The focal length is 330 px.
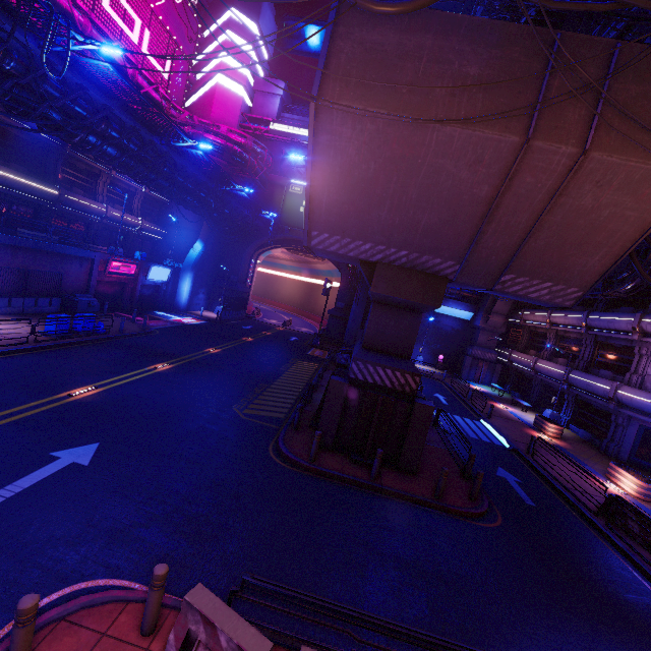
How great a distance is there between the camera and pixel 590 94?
821 cm

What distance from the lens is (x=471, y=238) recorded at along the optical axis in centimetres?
1078

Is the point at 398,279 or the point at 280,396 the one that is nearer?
the point at 398,279

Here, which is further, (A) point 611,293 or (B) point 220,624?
(A) point 611,293

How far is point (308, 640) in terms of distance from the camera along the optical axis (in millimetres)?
5004

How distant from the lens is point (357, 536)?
854 cm

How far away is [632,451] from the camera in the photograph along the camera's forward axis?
20406mm

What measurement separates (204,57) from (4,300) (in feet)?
122

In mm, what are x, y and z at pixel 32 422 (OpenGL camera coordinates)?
(-8980, -2973, -9961)

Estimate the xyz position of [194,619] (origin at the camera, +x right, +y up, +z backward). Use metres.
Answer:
(-1.91, -4.30, -4.76)

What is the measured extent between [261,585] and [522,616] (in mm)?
6415

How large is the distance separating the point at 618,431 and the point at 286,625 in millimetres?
24766

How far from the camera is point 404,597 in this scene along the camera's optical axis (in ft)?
23.1

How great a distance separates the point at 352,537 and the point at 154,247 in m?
42.6

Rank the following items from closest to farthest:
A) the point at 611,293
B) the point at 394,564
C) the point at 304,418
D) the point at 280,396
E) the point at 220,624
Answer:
the point at 220,624 < the point at 394,564 < the point at 304,418 < the point at 280,396 < the point at 611,293

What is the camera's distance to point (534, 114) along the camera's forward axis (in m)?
8.32

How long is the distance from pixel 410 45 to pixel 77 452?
563 inches

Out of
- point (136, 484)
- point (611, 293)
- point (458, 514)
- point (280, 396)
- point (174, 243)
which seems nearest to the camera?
point (136, 484)

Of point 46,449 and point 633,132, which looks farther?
point 46,449

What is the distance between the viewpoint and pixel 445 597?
731 centimetres

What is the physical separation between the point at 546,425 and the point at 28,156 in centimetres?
4307

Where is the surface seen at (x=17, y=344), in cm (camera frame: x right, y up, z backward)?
(-1441, -88, -1524)

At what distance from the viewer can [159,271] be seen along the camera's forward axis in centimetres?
3309
